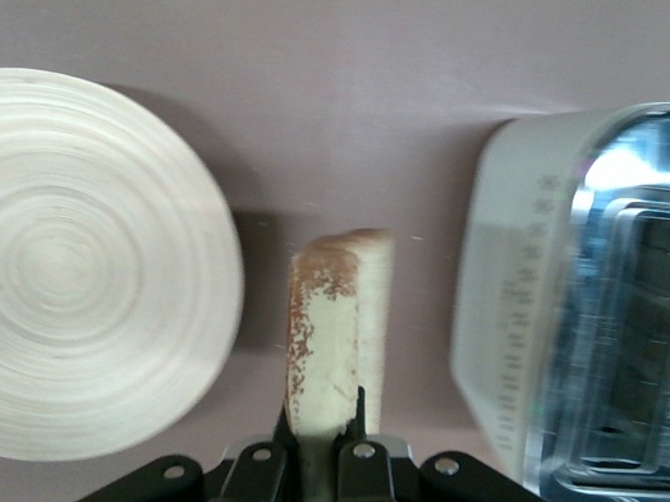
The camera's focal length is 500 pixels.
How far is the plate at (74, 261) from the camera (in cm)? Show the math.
Actual size: about 29.5 cm
Edge pixels: (94, 83), (94, 456)
Size in the image = 456 - 83 = 373 px
Depth = focal length * actual size / size in the image = 500 * 29.5 / 373 = 39.5 cm
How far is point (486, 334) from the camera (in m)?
0.339
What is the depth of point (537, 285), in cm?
26.6
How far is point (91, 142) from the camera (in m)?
0.368
